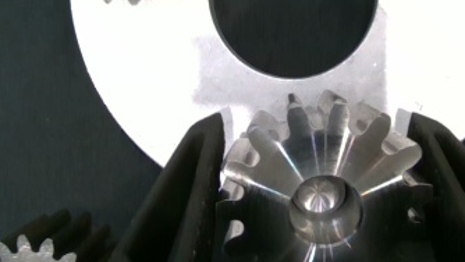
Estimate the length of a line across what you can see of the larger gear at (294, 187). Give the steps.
Actual span ≈ 4.2 cm
Endpoints: (228, 153), (396, 241)
Span in the image = sqrt((396 - 228)^2 + (241 - 153)^2) = 190 px
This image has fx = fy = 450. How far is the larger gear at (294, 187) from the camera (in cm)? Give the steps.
Distance from the camera = focal length * actual span / span in the image = 450 * 4.2 / 190 = 9.9 cm
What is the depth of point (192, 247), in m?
0.080
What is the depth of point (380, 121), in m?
0.098
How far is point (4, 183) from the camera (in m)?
0.163
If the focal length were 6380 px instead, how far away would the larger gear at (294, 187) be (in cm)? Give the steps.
Distance from the camera = focal length * actual span / span in the image = 6380 * 4.2 / 190 = 141.0 cm
